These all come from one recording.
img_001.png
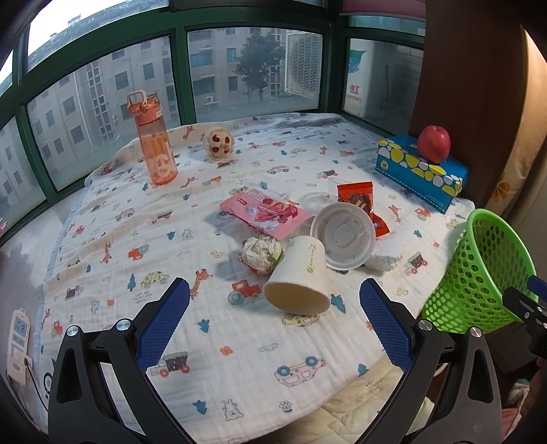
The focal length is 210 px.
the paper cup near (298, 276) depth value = 21.4 cm
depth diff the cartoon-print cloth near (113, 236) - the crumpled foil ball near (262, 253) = 7.8 cm
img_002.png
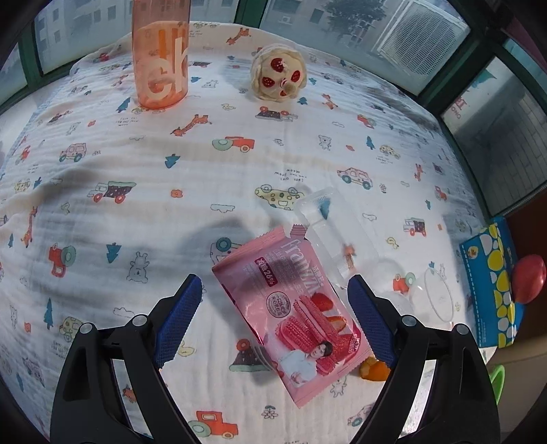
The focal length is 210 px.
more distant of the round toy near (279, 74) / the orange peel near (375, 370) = the round toy
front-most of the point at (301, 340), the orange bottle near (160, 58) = the point at (301, 340)
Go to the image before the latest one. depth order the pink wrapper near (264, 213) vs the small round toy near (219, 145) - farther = the small round toy
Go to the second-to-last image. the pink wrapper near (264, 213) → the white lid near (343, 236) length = 12.7 cm
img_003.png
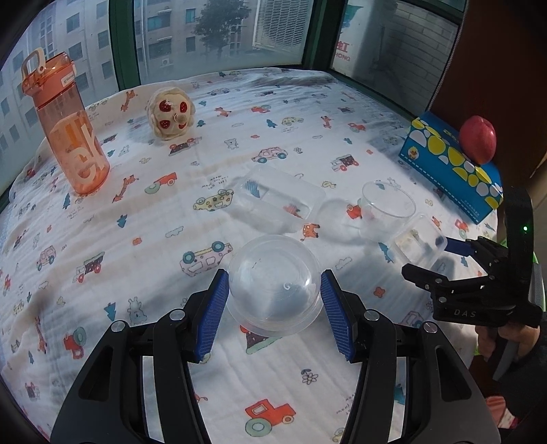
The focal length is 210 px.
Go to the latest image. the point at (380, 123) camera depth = 42.2 cm
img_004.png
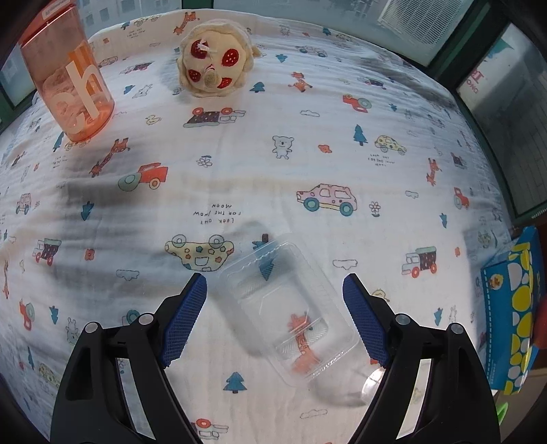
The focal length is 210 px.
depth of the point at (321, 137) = 19.4 cm
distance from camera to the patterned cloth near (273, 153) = 17.8 cm
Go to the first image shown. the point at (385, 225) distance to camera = 29.2 cm
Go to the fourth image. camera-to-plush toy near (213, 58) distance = 13.9 cm
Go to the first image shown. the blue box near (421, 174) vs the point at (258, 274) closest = the point at (258, 274)
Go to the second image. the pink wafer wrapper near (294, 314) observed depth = 13.5 cm
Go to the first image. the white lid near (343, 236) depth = 29.1 cm
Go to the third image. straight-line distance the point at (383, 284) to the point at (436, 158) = 25.6 cm
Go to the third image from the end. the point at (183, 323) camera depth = 8.4 cm
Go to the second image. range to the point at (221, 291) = 16.0 cm
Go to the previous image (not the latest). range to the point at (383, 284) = 19.6 cm
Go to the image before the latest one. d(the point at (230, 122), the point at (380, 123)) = 34.5 cm
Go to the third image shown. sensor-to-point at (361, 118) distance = 41.7 cm
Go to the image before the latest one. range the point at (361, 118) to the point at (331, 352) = 46.4 cm
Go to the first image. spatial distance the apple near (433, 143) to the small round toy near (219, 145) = 50.4 cm
